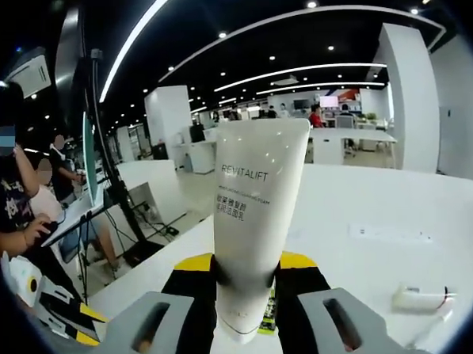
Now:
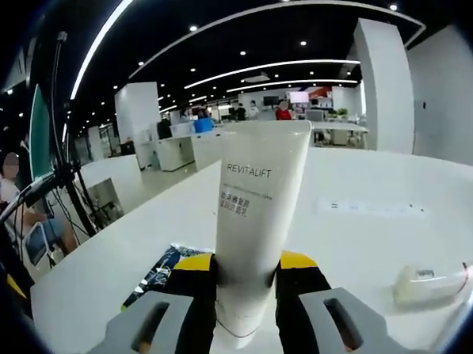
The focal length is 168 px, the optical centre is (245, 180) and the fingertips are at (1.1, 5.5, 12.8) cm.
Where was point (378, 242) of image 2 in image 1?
[386, 263]
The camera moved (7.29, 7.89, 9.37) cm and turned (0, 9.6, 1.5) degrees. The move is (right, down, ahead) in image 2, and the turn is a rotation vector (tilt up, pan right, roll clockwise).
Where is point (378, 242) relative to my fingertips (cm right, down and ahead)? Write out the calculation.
Match in image 1: (386, 263)
Lens distortion: too large to triangulate
Estimated depth ≈ 18.5 cm
Right of the camera ≈ 20.6 cm
Down from the camera ≈ 9.7 cm
From the fingertips = (right, down, depth) − fingertips = (20.6, 9.7, 18.5) − (1.1, 5.5, 12.8) = (19.5, 4.2, 5.7) cm
Would the fingertips close on that exact spot? no
